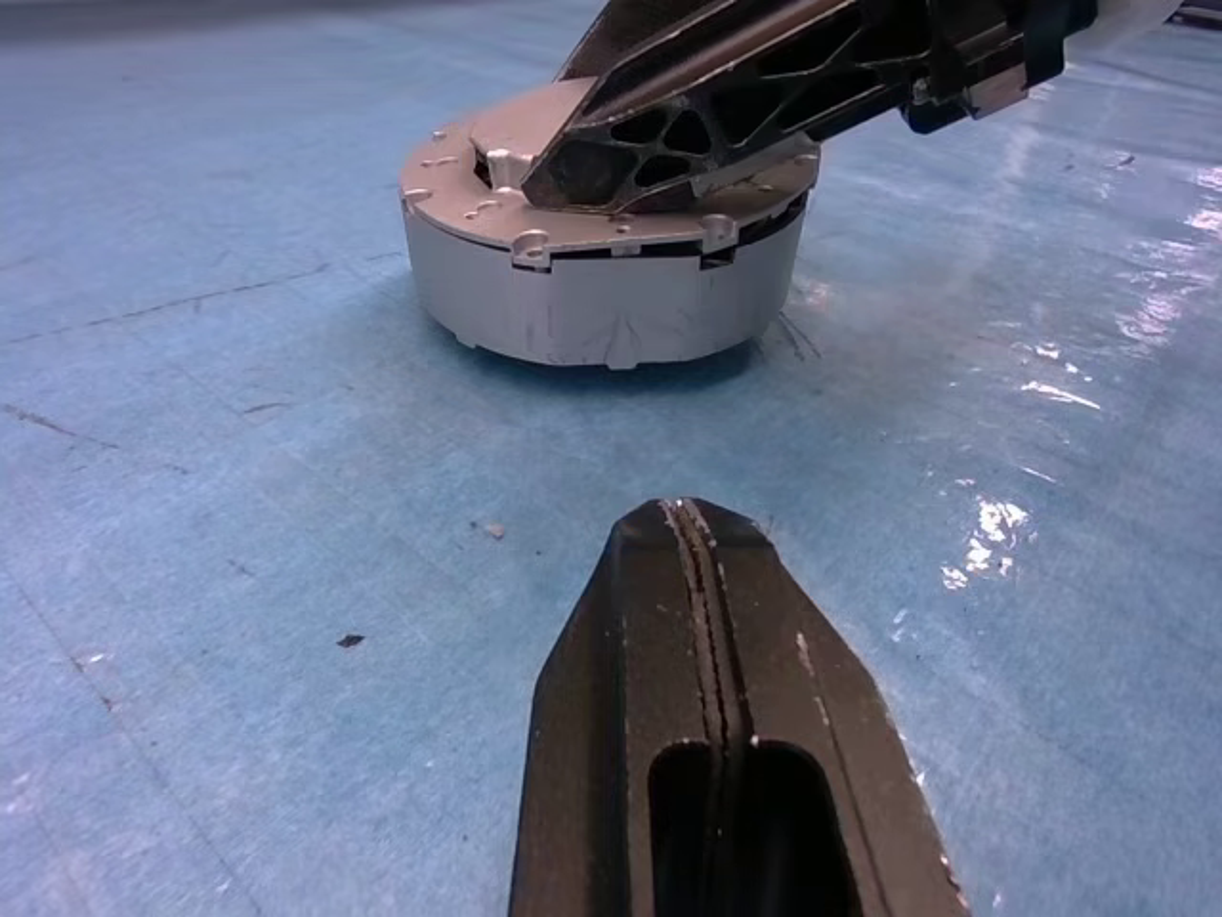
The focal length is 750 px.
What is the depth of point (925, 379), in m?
0.17
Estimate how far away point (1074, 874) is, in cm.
8.8
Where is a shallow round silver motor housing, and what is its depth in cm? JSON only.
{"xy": [562, 287], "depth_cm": 14.4}
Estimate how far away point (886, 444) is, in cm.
15.5
